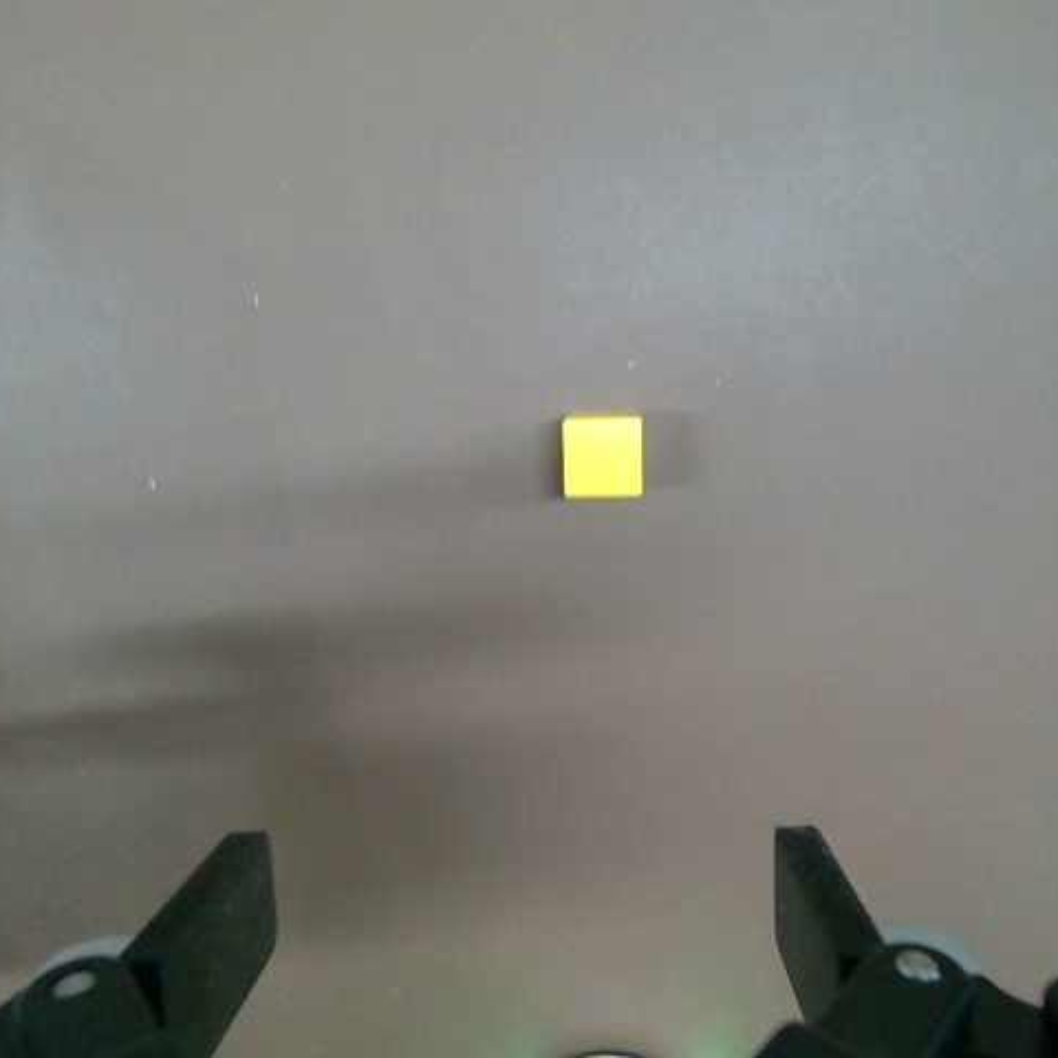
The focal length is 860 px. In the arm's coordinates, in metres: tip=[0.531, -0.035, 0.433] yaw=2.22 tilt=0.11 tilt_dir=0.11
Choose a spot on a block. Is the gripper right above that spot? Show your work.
Block: pixel (602, 457)
Spot straight below the gripper: (594, 487)
Error right in the picture ≈ 0.007 m
Error up in the picture ≈ 0.027 m
Picture right, in the arm's axes = (cos(yaw), sin(yaw)) = (cos(2.22), sin(2.22)) = (-0.605, 0.797)
Picture up, in the arm's axes = (-sin(yaw), cos(yaw)) = (-0.797, -0.605)
Move = error right * picture right + error up * picture up = 0.007 * (-0.605, 0.797) + 0.027 * (-0.797, -0.605) = (-0.026, -0.011) m
Target = tip + move = (0.531, -0.035) + (-0.026, -0.011) = (0.505, -0.046) m
Distance to move = sqrt((-0.026)^2 + (-0.011)^2) = 0.028 m
Lined up (within 0.02 m)? 0.028 >= 0.02, so no
